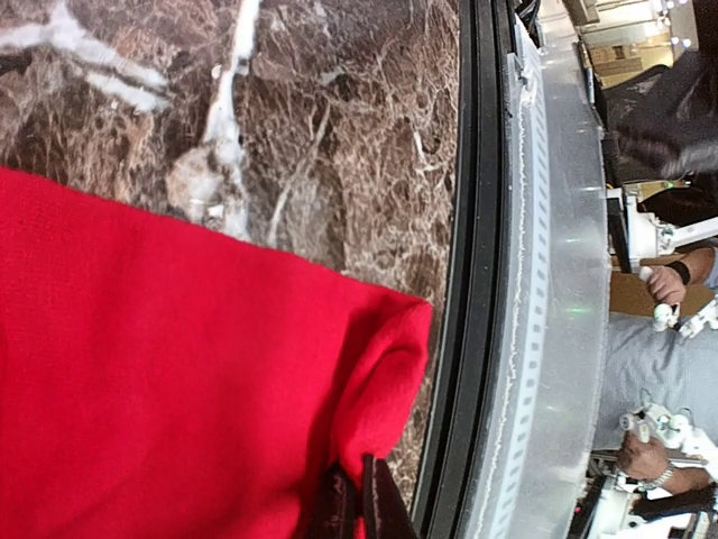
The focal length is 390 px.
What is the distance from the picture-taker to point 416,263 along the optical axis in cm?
12.5

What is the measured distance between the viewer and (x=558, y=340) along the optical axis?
252 mm

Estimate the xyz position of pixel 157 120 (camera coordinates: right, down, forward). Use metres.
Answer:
(-0.037, -0.029, 0.064)

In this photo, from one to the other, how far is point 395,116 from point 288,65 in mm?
43

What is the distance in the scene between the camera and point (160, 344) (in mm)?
61

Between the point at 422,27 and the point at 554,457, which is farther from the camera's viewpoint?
the point at 554,457

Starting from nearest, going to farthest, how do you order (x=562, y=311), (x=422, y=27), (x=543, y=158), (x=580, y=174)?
(x=422, y=27), (x=543, y=158), (x=562, y=311), (x=580, y=174)

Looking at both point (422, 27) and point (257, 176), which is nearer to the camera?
point (257, 176)

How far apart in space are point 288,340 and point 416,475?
0.273 feet

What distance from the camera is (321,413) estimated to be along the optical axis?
87 mm

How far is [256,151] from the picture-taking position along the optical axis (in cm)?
8.1

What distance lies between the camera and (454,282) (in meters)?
0.142

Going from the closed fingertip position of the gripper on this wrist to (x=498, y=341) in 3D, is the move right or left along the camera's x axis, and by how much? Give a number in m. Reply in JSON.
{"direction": "right", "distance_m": 0.069}

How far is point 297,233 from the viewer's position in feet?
0.295

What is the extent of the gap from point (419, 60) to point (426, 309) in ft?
0.312

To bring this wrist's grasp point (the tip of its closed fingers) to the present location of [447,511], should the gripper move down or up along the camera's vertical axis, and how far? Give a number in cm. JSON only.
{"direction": "down", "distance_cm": 5.4}

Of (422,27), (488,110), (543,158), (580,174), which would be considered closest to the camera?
(422,27)

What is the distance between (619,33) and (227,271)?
569.9cm

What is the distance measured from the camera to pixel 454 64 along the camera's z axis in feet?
0.499

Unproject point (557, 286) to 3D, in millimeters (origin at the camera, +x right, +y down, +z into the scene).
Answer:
(146, 11, 245)

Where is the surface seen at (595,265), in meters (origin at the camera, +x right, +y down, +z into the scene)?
(0.290, -0.007, 0.393)

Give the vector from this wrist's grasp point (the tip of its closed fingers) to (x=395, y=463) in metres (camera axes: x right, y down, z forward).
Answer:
(0.013, 0.012, 0.026)

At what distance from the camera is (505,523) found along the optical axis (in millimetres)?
194

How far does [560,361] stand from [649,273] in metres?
0.667

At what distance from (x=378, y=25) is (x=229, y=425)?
0.127 metres

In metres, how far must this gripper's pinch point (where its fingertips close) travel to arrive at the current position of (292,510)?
0.020

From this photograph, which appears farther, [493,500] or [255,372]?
[493,500]
